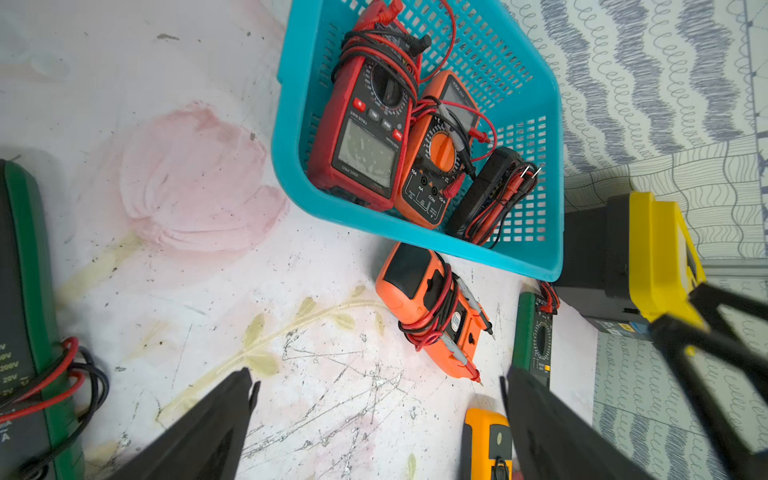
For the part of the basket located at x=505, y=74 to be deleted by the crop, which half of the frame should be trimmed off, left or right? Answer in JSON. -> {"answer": "right"}
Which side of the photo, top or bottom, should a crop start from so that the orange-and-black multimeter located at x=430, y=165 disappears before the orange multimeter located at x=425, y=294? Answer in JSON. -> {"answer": "top"}
